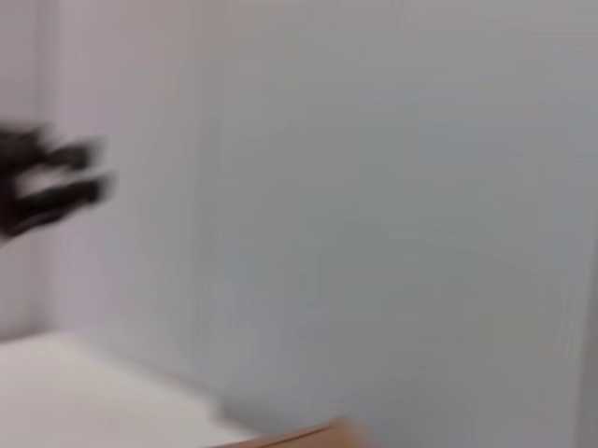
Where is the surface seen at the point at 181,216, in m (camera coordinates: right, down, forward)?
(-0.139, -0.010, 0.636)

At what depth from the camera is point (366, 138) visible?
48.0 cm

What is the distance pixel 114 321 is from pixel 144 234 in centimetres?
13.4

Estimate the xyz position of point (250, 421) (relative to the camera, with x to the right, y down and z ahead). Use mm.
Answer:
(-56, 201, 581)

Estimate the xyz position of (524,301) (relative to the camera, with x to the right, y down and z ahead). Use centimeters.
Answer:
(15.7, 5.5, 40.7)

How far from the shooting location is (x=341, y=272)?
0.506 m

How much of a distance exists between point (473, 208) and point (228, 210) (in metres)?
0.264

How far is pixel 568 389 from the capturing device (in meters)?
0.393

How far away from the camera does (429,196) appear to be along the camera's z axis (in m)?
0.448

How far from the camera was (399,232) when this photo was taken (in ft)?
1.531

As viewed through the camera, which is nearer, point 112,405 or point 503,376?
point 503,376

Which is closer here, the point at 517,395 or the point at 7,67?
the point at 517,395

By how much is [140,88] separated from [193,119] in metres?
0.099

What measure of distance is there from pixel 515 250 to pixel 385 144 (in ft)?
0.440

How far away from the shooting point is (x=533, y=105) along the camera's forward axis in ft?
1.290

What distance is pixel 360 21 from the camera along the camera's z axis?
0.475 m

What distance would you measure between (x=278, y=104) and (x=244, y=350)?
0.254m

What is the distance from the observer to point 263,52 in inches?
21.39

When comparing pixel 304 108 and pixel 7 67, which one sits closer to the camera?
pixel 304 108

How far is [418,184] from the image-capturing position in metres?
0.453

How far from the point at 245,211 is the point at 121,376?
0.868ft
